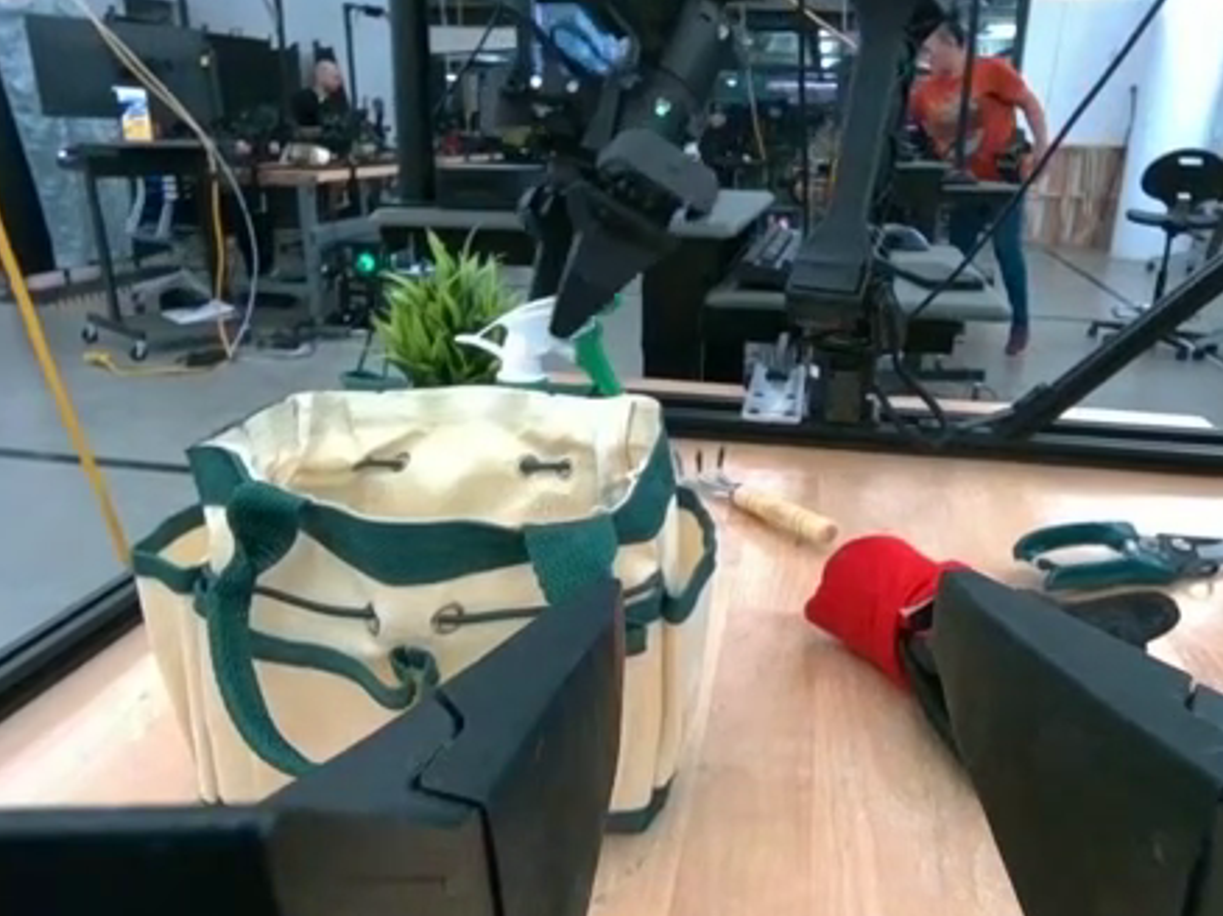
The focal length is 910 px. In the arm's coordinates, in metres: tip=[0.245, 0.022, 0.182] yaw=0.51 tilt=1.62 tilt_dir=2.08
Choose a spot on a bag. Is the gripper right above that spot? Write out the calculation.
Bag: at (381, 565)
Going straight down, the gripper lands: below the image
Offset right in the image: about -0.095 m
Offset up in the image: about 0.135 m
Image right, in the arm's axes = (cos(yaw), sin(yaw)) = (cos(0.51), sin(0.51)) = (0.873, 0.488)
Image up, in the arm's axes = (-sin(yaw), cos(yaw)) = (-0.488, 0.873)
Move = offset right * image right + offset up * image up = -0.095 * (0.873, 0.488) + 0.135 * (-0.488, 0.873) = (-0.149, 0.071) m
New position = tip + move = (0.245, 0.022) + (-0.149, 0.071) = (0.096, 0.093) m
Distance to move = sqrt((-0.149)^2 + 0.071^2) = 0.165 m
Lined up (within 0.02 m)? 0.165 >= 0.02, so no
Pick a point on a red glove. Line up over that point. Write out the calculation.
Red glove: at (878, 587)
Going straight down, the gripper lands: below the image
Offset right in the image: about 0.084 m
Offset up in the image: about 0.293 m
Image right, in the arm's axes = (cos(yaw), sin(yaw)) = (cos(0.51), sin(0.51)) = (0.873, 0.488)
Image up, in the arm's axes = (-sin(yaw), cos(yaw)) = (-0.488, 0.873)
Move = offset right * image right + offset up * image up = 0.084 * (0.873, 0.488) + 0.293 * (-0.488, 0.873) = (-0.070, 0.297) m
New position = tip + move = (0.245, 0.022) + (-0.070, 0.297) = (0.175, 0.319) m
Distance to move = sqrt((-0.070)^2 + 0.297^2) = 0.305 m
Already lined up (within 0.02 m)? 0.305 >= 0.02, so no
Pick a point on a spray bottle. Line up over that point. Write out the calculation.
Spray bottle: at (529, 339)
Going straight down, the gripper lands: below the image
Offset right in the image: about -0.094 m
Offset up in the image: about 0.377 m
Image right, in the arm's axes = (cos(yaw), sin(yaw)) = (cos(0.51), sin(0.51)) = (0.873, 0.488)
Image up, in the arm's axes = (-sin(yaw), cos(yaw)) = (-0.488, 0.873)
Move = offset right * image right + offset up * image up = -0.094 * (0.873, 0.488) + 0.377 * (-0.488, 0.873) = (-0.266, 0.283) m
New position = tip + move = (0.245, 0.022) + (-0.266, 0.283) = (-0.021, 0.305) m
Distance to move = sqrt((-0.266)^2 + 0.283^2) = 0.388 m
Already lined up (within 0.02 m)? 0.388 >= 0.02, so no
